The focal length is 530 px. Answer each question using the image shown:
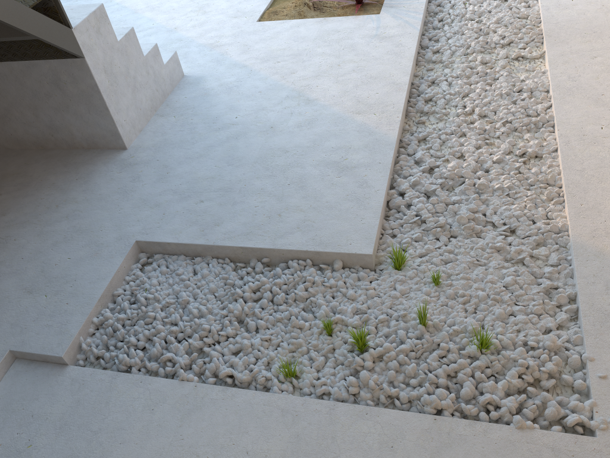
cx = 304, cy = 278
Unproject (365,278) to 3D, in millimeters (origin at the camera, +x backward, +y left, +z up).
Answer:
(-2319, -267, 0)

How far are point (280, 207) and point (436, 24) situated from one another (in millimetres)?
2329

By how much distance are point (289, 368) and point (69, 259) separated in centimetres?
133

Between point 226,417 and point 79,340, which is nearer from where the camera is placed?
point 226,417

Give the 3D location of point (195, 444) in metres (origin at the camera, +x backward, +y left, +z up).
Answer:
(-1.89, 0.39, -0.60)

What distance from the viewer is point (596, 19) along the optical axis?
359 centimetres

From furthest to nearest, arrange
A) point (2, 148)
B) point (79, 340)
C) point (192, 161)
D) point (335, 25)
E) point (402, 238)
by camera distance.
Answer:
point (335, 25) → point (2, 148) → point (192, 161) → point (402, 238) → point (79, 340)

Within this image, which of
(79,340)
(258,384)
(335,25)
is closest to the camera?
(258,384)

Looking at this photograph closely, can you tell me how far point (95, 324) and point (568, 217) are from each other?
2.18 meters

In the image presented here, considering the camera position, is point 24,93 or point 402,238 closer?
point 402,238

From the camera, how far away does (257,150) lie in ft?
9.92

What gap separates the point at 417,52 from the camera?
12.1 feet

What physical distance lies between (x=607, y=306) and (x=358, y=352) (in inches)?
38.2

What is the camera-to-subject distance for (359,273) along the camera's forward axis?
7.79 ft

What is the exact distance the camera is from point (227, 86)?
3.62 meters

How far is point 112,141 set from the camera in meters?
3.23

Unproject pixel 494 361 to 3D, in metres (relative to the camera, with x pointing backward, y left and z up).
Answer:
(-1.93, -0.69, -0.30)

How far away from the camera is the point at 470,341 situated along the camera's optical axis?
204cm

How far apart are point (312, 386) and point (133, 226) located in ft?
4.38

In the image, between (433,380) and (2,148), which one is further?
(2,148)

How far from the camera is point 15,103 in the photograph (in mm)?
3189

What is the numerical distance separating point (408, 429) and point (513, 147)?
5.90 feet

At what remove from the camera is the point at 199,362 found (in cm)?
213
